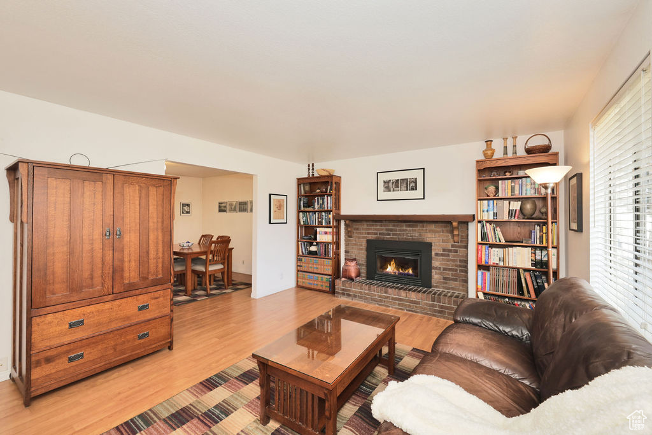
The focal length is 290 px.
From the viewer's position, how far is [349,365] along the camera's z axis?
171cm

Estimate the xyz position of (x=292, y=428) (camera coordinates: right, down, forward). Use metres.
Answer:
(-0.21, 1.31, 1.77)

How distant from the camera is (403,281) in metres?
4.50

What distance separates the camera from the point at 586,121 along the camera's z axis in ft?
7.89

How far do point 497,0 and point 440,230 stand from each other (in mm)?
3248

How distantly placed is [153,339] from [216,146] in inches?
98.0

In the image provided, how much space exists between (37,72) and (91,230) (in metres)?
1.17

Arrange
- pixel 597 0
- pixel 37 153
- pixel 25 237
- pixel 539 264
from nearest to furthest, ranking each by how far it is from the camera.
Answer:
pixel 597 0 < pixel 25 237 < pixel 37 153 < pixel 539 264

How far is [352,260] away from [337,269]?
387 mm

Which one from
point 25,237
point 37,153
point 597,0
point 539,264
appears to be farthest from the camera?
point 539,264

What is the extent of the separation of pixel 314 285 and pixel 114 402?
3.41m

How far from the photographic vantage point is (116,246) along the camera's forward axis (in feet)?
8.03

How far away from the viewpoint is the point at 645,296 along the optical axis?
1356 mm

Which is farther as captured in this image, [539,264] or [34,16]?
[539,264]

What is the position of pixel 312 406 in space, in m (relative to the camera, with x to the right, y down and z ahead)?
(-0.08, 1.12, 1.69)

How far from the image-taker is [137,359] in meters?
2.64

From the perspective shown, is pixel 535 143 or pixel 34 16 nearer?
pixel 34 16

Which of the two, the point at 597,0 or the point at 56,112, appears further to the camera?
the point at 56,112

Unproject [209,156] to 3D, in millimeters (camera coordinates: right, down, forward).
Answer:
(-1575, -820, 3865)

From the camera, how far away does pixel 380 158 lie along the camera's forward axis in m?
4.77

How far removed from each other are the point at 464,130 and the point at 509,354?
2555mm

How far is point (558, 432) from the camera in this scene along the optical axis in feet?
2.72

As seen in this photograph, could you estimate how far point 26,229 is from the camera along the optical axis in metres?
2.05
